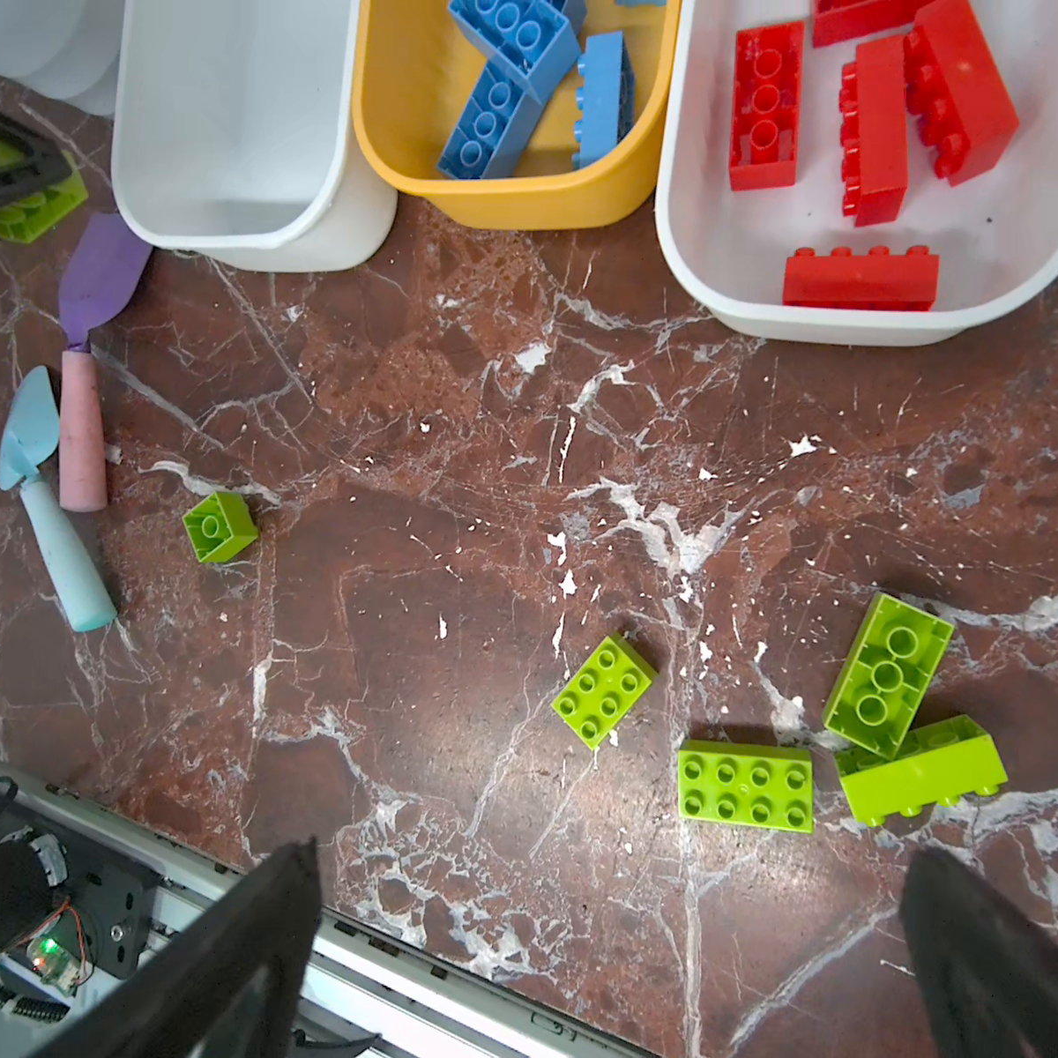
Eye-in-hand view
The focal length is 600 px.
To put the green lego seen at x=739, y=784 dead centre, is aiming the camera a bit more to the right the correct fix? yes
Using clock directions with 12 straight ahead, is the white tub seen at x=1003, y=226 nearer 9 o'clock or 3 o'clock for someone in front of the camera facing it? 9 o'clock
